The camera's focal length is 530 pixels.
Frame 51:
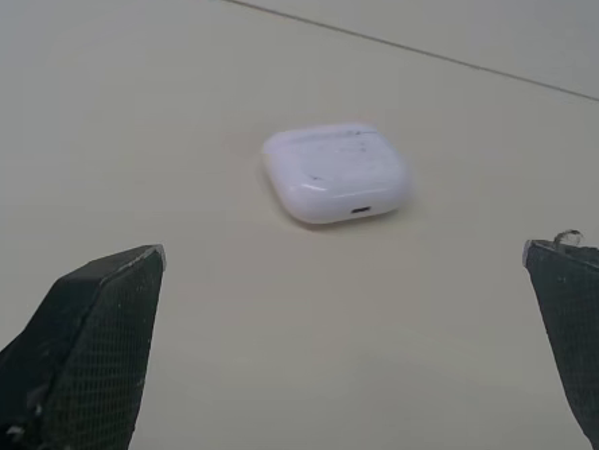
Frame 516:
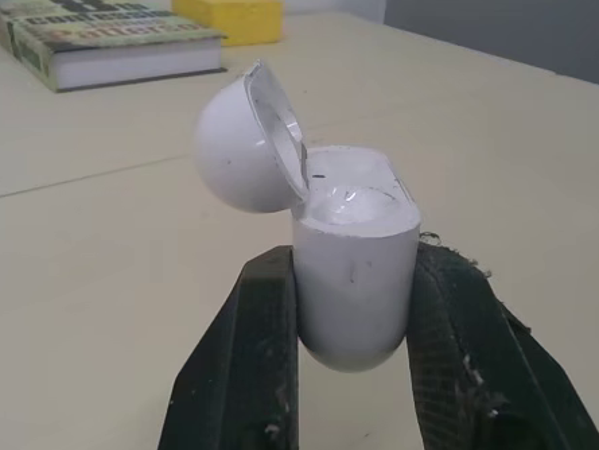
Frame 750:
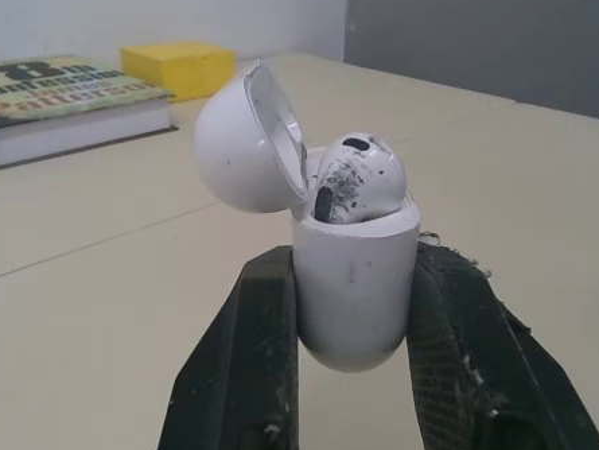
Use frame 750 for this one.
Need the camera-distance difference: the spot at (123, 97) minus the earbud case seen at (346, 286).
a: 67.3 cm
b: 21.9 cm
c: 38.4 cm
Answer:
c: 38.4 cm
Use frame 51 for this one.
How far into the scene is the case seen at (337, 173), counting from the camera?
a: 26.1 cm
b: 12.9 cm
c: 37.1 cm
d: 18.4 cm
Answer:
d: 18.4 cm
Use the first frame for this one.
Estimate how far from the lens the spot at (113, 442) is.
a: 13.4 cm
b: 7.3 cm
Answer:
b: 7.3 cm
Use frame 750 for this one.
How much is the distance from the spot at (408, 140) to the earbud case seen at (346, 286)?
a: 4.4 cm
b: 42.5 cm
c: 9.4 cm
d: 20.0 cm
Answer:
b: 42.5 cm
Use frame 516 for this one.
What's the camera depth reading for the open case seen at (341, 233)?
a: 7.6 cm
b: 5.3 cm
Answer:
a: 7.6 cm
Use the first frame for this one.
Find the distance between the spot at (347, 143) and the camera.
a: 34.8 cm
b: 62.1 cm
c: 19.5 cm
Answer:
c: 19.5 cm
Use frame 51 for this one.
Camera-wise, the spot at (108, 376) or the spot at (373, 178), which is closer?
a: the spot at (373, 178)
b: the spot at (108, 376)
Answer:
b: the spot at (108, 376)
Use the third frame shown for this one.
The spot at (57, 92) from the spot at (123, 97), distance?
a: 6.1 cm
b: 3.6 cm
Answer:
a: 6.1 cm
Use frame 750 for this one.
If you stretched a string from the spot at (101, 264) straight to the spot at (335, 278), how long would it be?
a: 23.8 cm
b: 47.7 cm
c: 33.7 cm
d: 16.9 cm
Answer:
a: 23.8 cm
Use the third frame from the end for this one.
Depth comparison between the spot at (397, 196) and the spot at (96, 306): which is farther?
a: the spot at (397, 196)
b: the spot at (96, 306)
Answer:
a: the spot at (397, 196)
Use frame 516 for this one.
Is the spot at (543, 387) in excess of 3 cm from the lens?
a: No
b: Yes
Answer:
b: Yes
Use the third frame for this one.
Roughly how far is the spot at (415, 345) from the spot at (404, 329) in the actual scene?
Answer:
0.3 cm.
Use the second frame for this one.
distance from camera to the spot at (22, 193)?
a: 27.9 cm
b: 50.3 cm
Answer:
a: 27.9 cm
